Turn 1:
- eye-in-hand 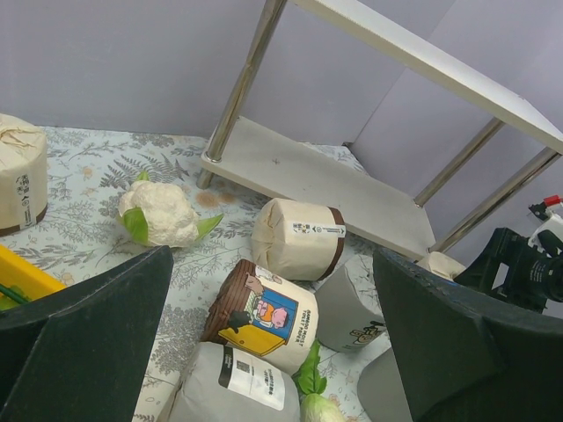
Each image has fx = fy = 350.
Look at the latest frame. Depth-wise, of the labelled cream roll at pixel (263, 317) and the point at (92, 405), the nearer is the point at (92, 405).
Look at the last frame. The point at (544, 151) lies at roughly 51.8 cm from the camera.
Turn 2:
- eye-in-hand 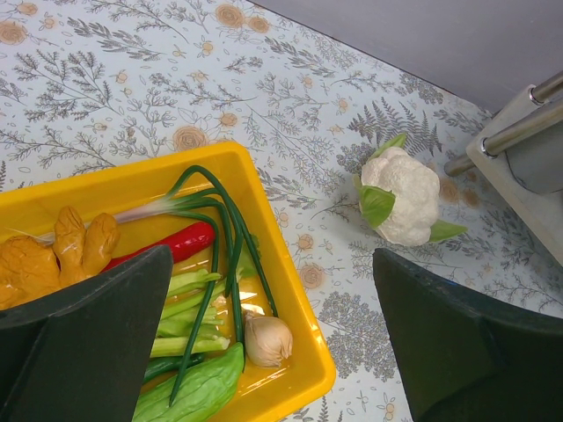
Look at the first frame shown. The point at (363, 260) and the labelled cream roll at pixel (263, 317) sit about 17.0 cm from each other.
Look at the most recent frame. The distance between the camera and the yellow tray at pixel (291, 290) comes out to 32.1 cm.
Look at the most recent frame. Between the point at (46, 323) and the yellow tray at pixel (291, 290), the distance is 26.3 cm.
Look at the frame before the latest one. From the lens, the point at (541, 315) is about 7.9 cm away.
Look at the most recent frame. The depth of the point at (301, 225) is 40.4 cm.
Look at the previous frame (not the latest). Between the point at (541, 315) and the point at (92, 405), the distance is 11.2 cm.
